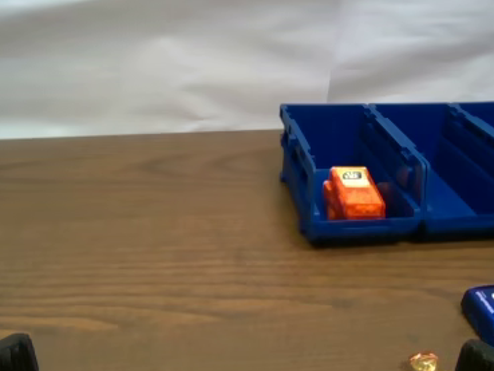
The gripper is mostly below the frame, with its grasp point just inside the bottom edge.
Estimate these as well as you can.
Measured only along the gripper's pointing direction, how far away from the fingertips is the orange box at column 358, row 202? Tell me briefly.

28.0 cm in the pointing direction.

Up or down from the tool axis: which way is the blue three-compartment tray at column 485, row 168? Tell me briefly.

Go down.

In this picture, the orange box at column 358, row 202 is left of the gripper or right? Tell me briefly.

I'm going with right.

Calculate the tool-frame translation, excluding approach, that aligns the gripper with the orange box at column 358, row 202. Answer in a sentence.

The gripper should go 8.9 cm to the right and 9.6 cm down.

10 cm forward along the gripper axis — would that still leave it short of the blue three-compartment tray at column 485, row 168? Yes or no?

yes

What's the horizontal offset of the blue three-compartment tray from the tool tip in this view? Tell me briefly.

Estimate: 22.5 cm to the right.

